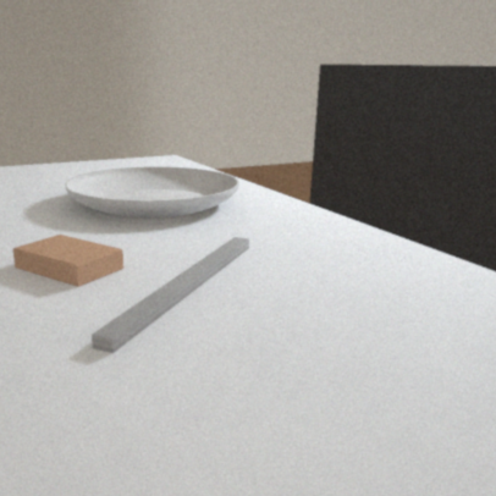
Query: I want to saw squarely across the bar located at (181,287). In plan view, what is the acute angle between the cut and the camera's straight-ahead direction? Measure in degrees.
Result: 69°
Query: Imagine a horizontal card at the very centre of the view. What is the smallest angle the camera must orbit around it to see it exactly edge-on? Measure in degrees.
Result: 17°
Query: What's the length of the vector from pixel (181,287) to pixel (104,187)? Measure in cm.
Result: 33.3 cm
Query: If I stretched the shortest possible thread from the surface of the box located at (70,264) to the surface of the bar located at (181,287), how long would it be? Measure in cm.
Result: 5.4 cm
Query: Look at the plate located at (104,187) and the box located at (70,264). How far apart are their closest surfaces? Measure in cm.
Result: 9.0 cm
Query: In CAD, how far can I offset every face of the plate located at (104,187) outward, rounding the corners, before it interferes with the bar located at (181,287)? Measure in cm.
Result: 8.1 cm
